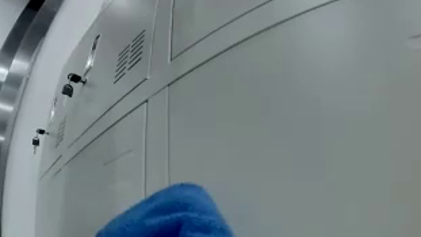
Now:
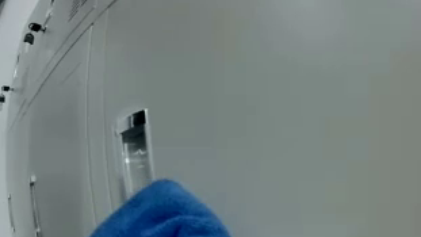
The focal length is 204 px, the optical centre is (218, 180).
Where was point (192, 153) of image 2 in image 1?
out of view
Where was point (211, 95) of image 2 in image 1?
out of view
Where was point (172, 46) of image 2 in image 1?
[277, 180]
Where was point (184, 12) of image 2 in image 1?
[292, 133]
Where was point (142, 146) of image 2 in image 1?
out of view
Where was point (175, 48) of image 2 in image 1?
[281, 184]
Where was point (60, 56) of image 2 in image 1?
[105, 124]
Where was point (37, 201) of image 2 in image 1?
out of view
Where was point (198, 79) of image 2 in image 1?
out of view
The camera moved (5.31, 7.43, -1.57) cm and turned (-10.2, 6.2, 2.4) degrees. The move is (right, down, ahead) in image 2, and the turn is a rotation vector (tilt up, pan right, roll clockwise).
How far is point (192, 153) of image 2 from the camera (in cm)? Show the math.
Same point in image 1: out of view, so can't triangulate
Depth ≈ 12.4 cm
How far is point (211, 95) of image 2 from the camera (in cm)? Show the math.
Same point in image 1: out of view, so can't triangulate
Depth ≈ 11.6 cm
